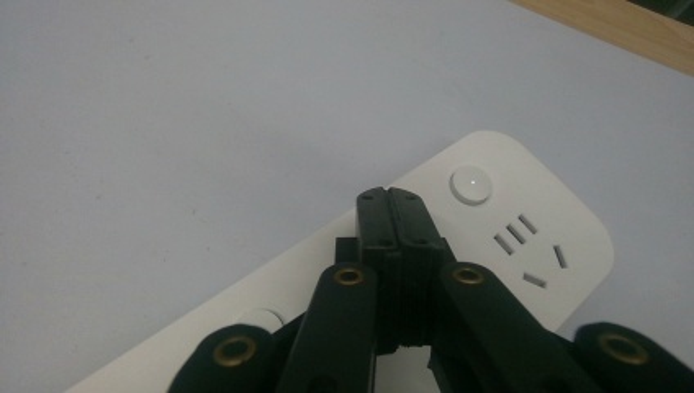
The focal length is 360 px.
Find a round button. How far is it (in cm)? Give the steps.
Location: (470, 184)
Endpoints: (456, 170), (485, 199)
Size in pixels = sqrt((485 - 456)^2 + (199 - 170)^2) = 41 px
Physical size ≈ 1.4 cm
Depth = focal length * physical size / size in pixels = 360 * 1.4 / 41 = 12.3 cm
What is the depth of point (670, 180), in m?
0.18
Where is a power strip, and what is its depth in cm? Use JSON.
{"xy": [516, 225], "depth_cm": 12.0}
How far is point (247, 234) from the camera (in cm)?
13.6
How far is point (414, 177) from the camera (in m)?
0.12
